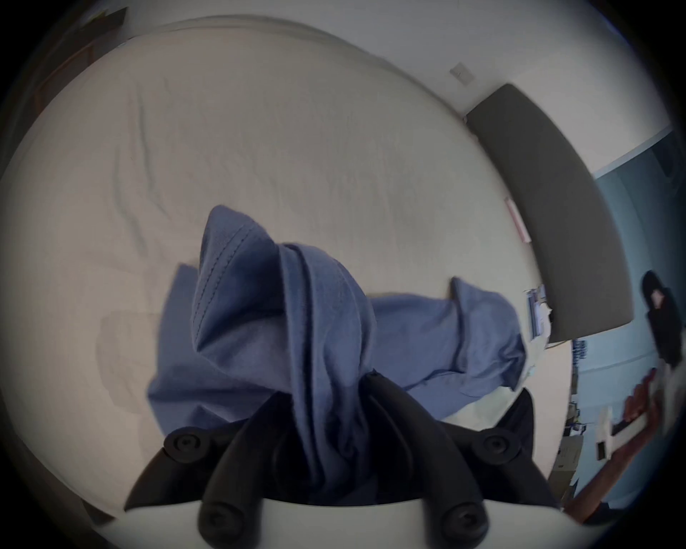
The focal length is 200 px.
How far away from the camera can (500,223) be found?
0.476 meters

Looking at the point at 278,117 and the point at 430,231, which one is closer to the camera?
the point at 278,117

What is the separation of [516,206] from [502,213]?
1.472 feet

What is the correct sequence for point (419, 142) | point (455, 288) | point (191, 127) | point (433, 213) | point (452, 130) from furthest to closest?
point (452, 130) > point (419, 142) > point (433, 213) > point (455, 288) > point (191, 127)

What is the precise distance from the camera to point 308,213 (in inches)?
6.66

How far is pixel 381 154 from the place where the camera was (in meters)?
0.248

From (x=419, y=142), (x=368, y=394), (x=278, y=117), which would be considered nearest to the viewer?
(x=368, y=394)

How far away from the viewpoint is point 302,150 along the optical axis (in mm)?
184

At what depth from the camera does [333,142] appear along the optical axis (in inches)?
8.24

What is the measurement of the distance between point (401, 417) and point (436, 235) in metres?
0.247

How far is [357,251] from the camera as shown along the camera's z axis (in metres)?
0.183

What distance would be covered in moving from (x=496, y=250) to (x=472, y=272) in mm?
190

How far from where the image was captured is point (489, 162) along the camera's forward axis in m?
0.748

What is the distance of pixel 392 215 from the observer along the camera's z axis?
219 millimetres

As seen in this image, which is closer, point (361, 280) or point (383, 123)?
point (361, 280)

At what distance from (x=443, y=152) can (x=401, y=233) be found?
0.349 metres

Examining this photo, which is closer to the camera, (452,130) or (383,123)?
(383,123)

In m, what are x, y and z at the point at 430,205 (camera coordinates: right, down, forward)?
(0.128, -0.103, 0.270)

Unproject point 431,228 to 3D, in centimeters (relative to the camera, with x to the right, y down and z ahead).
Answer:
(11.9, -6.4, 25.3)

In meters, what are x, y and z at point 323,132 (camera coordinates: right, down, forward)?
(-0.024, -0.173, 0.206)

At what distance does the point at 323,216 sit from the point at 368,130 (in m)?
0.190

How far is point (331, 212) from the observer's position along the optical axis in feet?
0.591

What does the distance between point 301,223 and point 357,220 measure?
0.057 m
